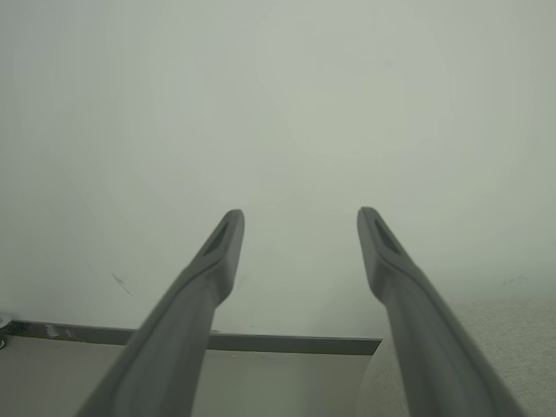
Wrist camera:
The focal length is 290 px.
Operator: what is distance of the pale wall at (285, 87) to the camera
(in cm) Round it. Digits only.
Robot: 49
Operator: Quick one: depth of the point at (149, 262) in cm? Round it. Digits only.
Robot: 63
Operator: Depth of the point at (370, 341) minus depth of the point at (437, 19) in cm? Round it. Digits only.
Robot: 25
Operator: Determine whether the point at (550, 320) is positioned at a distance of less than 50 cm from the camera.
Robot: yes
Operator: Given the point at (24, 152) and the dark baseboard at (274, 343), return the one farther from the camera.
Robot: dark baseboard at (274, 343)
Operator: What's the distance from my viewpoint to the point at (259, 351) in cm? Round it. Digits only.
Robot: 70
